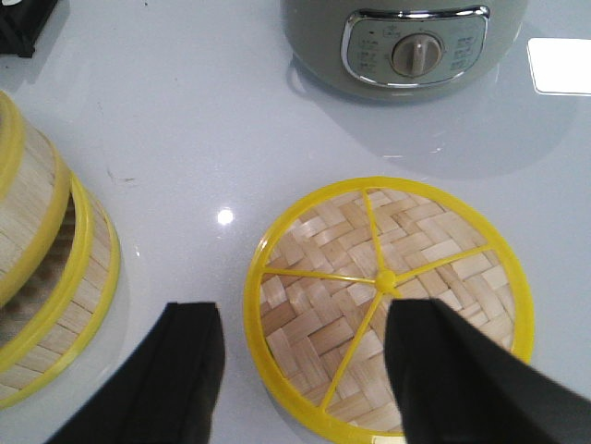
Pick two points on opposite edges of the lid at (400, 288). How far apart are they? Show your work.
Actual size ≈ 22.2 cm
Endpoints: (263, 380), (492, 227)
Size in the image = √((492 - 263)² + (380 - 227)²) = 275 px
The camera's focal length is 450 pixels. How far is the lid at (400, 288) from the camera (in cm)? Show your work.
Distance = focal length · actual size / size in the image = 450 · 22.2 / 275 = 36.3 cm
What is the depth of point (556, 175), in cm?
42.6
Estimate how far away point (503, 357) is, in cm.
7.9
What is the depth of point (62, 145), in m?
0.476
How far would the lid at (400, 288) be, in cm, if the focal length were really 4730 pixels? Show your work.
Distance = focal length · actual size / size in the image = 4730 · 22.2 / 275 = 381.8 cm
